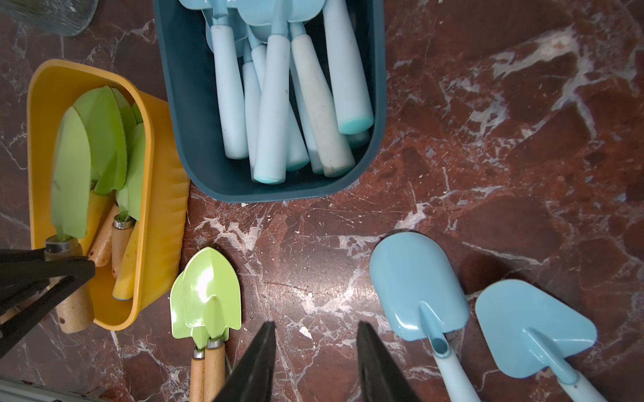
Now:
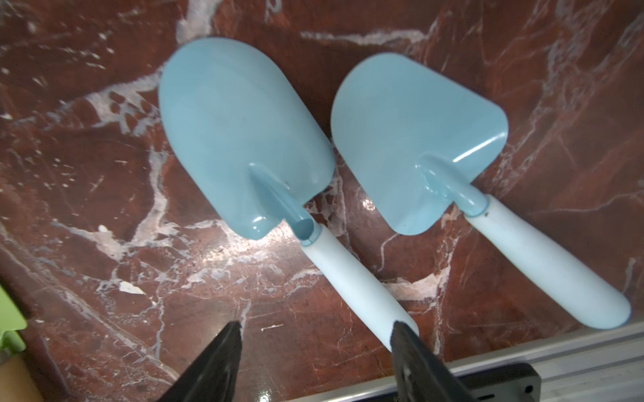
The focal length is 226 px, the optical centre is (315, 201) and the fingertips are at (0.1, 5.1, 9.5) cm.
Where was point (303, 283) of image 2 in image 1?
[417, 376]
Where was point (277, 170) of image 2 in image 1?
[435, 309]
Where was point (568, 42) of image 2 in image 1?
out of view
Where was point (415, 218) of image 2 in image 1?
[516, 366]
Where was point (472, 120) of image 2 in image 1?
[567, 322]
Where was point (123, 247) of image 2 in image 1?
[315, 308]
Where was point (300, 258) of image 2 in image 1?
[422, 358]
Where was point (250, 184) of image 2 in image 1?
[417, 311]
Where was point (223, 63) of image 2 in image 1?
[417, 246]
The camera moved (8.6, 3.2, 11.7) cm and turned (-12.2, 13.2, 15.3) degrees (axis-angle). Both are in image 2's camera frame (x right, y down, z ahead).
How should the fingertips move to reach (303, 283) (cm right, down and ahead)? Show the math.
Match in image 1: (417, 376)
Lens distortion: small
Without the rotation = (417, 376) rotated by (12.2, -13.2, -15.3) degrees = (380, 280)
Parallax in x = 380 - 303 = 77 px
Pixels from centre = 380 - 315 = 65 px
Depth = (focal length * move right - pixels from centre * move ahead) / parallax = (226 * 8.6 - 65 * 11.7) / 77 = (1943.6 - 760.5) / 77 = 1183.1 / 77 = 15.4 cm
Right of the camera: about -0.8 cm
Down from the camera: about 5.2 cm
From the fingertips = (right, down, depth) - fingertips = (-0.8, 5.2, 15.4) - (0.1, 5.1, 9.5) = (-0.9, 0.1, 5.9) cm
Would the fingertips close on that exact spot? no
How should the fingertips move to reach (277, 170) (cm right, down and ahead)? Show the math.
Match in image 1: (435, 309)
Lens distortion: small
Without the rotation = (435, 309) rotated by (12.2, -13.2, -15.3) degrees = (384, 225)
Parallax in x = 384 - 277 = 107 px
Pixels from centre = 384 - 315 = 69 px
Depth = (focal length * move right - pixels from centre * move ahead) / parallax = (226 * 8.6 - 69 * 11.7) / 107 = (1943.6 - 807.3) / 107 = 1136.3 / 107 = 10.6 cm
Right of the camera = (x - centre x) * depth / focal length = (277 - 315) * 10.6 / 226 = -1.8 cm
Down from the camera = (y - centre y) * depth / focal length = (170 - 201) * 10.6 / 226 = -1.5 cm
From the fingertips = (right, down, depth) - fingertips = (-1.8, -1.5, 10.6) - (0.1, 5.1, 9.5) = (-1.9, -6.6, 1.1) cm
Would the fingertips close on that exact spot? no
